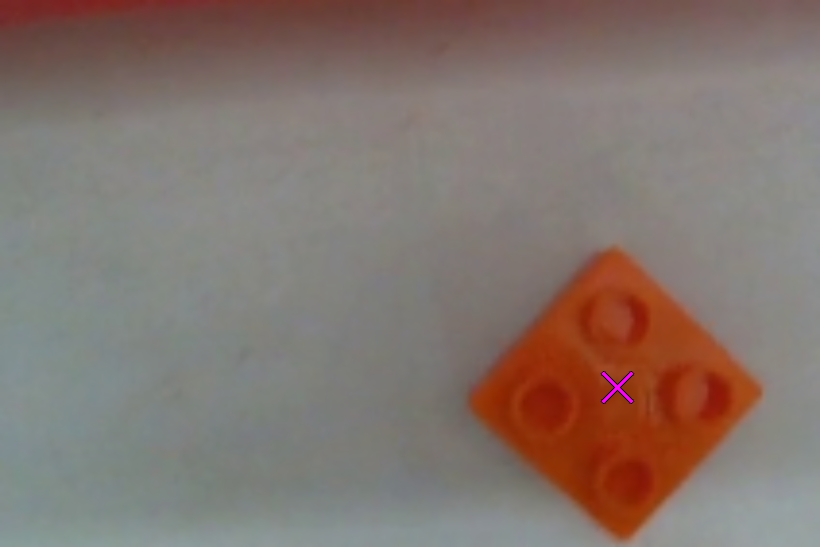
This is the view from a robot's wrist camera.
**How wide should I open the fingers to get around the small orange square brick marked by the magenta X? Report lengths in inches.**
1.3 in.

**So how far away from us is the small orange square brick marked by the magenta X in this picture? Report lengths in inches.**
5.1 in.

